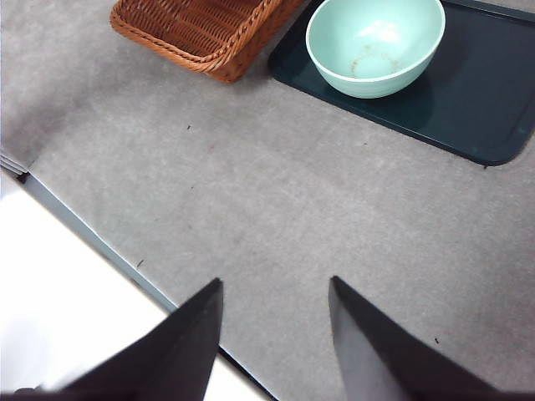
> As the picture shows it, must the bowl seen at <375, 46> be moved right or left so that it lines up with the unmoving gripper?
left
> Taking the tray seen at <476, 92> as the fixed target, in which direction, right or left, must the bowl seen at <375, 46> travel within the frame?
right
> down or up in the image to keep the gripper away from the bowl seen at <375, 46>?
down
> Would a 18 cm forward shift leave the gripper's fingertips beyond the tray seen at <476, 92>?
no
